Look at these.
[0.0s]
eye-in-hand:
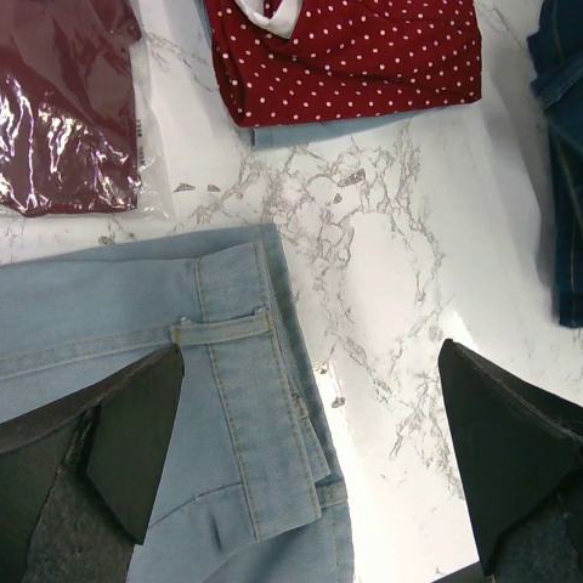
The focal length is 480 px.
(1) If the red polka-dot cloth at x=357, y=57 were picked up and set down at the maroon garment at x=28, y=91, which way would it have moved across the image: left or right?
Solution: left
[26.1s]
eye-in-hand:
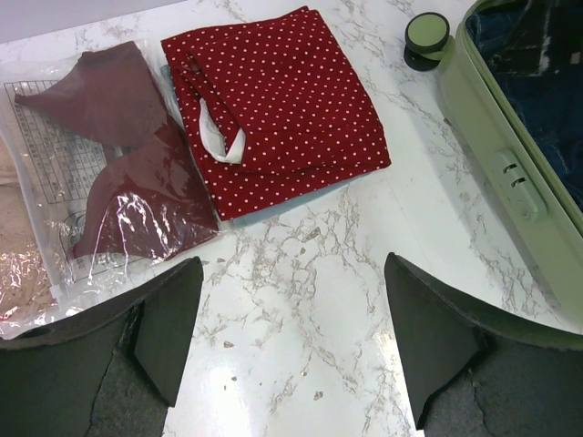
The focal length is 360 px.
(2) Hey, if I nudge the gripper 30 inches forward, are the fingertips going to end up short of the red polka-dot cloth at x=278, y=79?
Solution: no
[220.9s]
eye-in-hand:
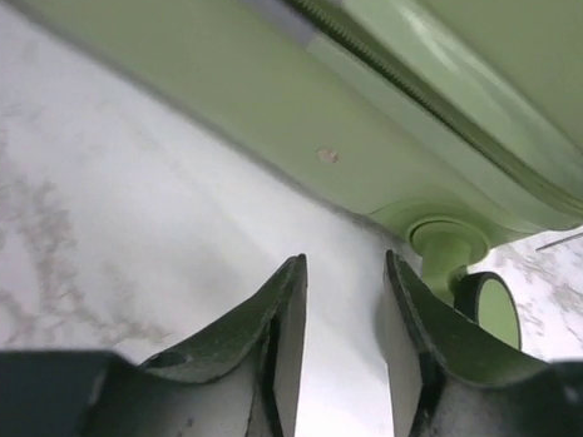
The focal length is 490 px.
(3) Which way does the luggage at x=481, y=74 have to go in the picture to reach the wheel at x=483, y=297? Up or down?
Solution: down
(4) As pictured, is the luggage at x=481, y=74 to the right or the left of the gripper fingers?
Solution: right
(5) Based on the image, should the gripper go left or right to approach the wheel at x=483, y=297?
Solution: right
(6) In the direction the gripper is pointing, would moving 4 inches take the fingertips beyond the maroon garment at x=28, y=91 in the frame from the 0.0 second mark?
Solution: no
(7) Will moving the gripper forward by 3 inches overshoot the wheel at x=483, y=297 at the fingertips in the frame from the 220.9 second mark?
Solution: yes
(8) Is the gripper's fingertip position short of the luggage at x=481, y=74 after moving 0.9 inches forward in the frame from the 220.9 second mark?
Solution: yes
